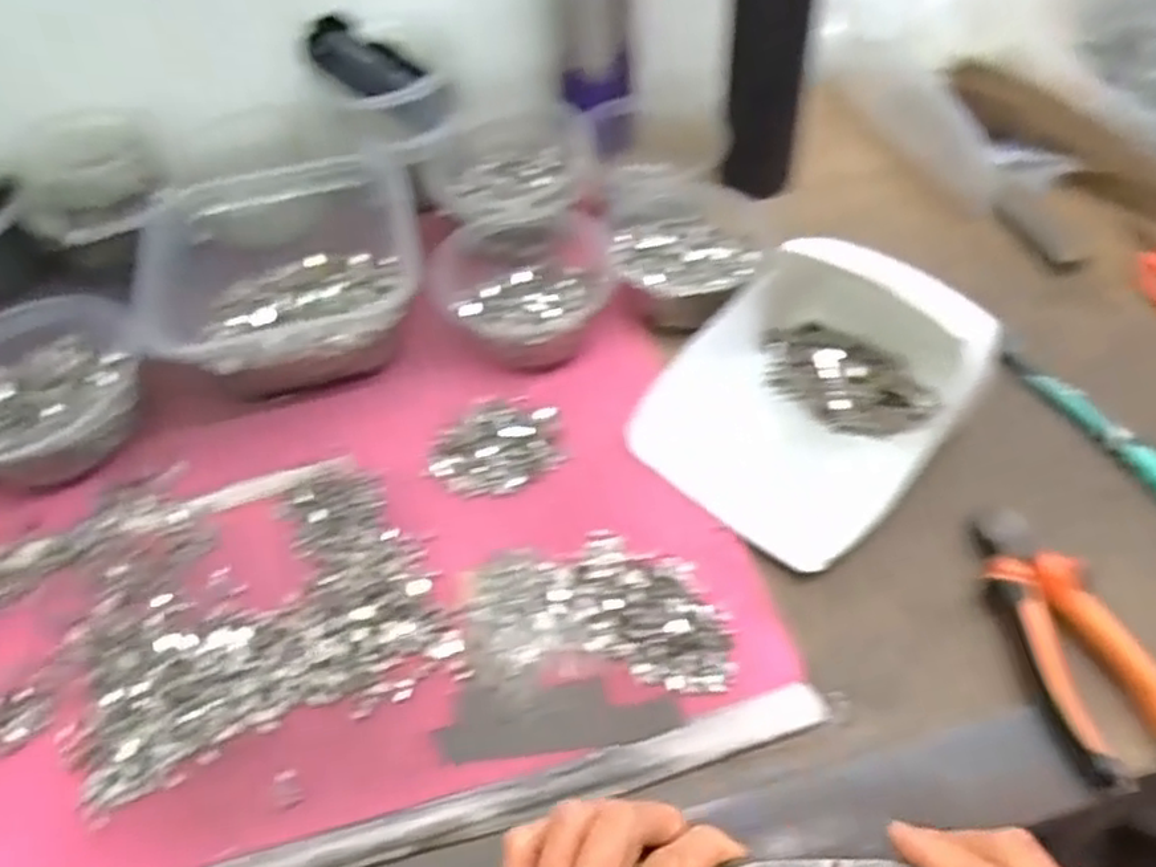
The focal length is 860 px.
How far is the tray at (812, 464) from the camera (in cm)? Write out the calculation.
Endpoints: (919, 269), (719, 521)
True span ≈ 18.9 cm
Span in pixels = √((919 - 719)² + (521 - 269)²) = 322 px
Distance = focal length · true span / span in pixels = 860 · 18.9 / 322 = 50.5 cm
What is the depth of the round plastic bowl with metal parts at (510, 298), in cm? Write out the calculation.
Endpoints: (429, 285), (614, 285)
True span ≈ 12.5 cm
Span in pixels = 614 - 429 = 185 px
Distance = focal length · true span / span in pixels = 860 · 12.5 / 185 = 58.1 cm
